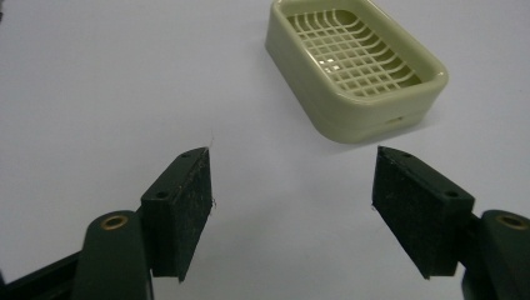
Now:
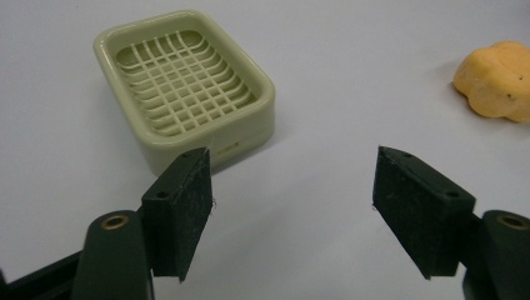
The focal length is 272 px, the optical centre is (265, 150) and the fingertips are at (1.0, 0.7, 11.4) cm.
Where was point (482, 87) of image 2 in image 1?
out of view
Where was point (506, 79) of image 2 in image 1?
out of view
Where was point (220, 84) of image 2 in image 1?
[379, 62]
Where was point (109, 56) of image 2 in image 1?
[287, 20]
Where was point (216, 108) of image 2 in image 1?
[380, 82]
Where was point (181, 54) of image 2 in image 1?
[338, 30]
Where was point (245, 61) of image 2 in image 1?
[413, 44]
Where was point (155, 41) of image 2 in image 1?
[314, 15]
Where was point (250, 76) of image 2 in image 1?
[417, 59]
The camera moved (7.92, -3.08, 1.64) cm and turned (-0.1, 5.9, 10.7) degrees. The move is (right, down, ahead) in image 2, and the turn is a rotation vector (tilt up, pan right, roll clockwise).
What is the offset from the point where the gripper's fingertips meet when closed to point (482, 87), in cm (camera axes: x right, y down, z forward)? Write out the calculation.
Same point in image 1: out of view, so can't triangulate
Estimated depth ≈ 19.2 cm
Right of the camera ≈ 15.5 cm
Down from the camera ≈ -4.5 cm
Offset = (right, down, depth) − fingertips = (15.5, -4.5, 19.2) − (1.0, 0.7, 11.4) = (14.5, -5.2, 7.8) cm
If I closed now, would that point be between the fingertips? no
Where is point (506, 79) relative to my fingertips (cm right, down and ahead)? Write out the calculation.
Same point in image 1: out of view, so can't triangulate
Estimated depth ≈ 18.1 cm
Right of the camera ≈ 16.2 cm
Down from the camera ≈ -4.8 cm
Offset = (right, down, depth) − fingertips = (16.2, -4.8, 18.1) − (1.0, 0.7, 11.4) = (15.2, -5.5, 6.7) cm
If I closed now, would that point be between the fingertips? no
